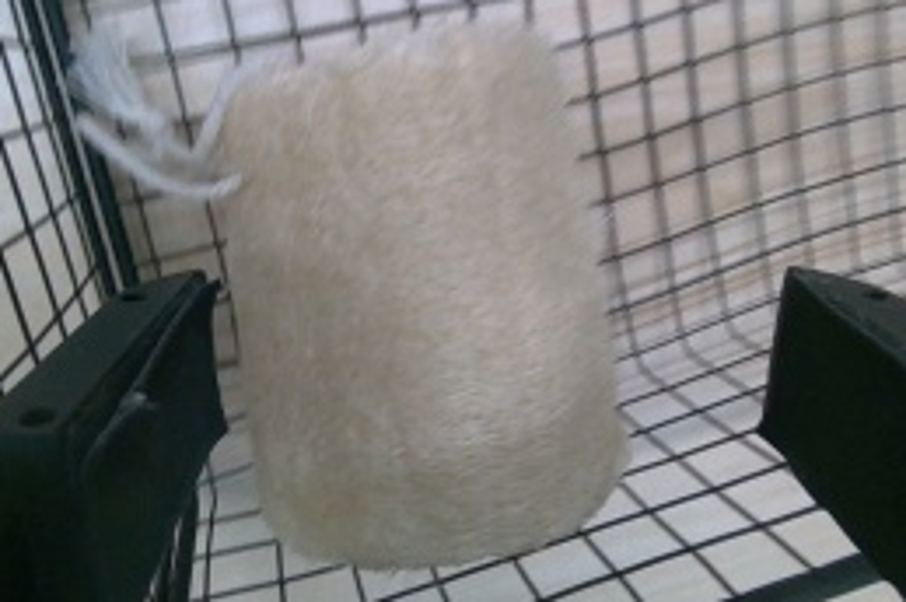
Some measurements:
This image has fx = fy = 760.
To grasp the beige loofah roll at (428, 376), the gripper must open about 5.7 cm.
